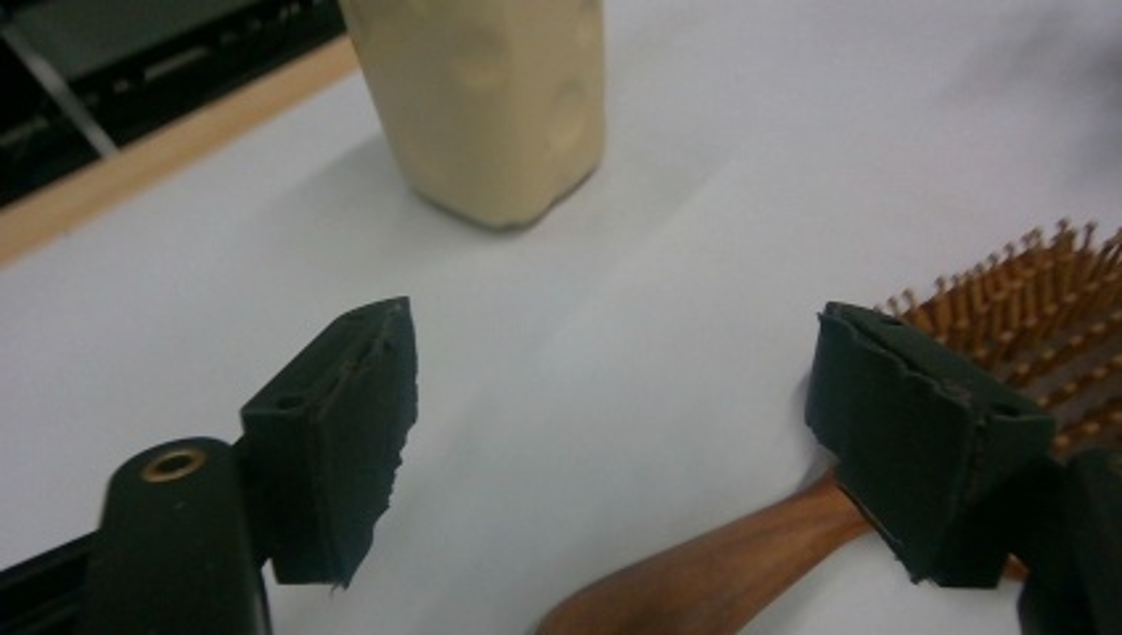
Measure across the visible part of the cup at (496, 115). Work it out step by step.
Actual span ~ 9.9 cm
Edge pixels: (379, 115), (604, 115)
Span in pixels = 604 - 379 = 225 px
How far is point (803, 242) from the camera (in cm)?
24.7
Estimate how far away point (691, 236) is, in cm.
25.5
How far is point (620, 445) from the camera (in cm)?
19.4
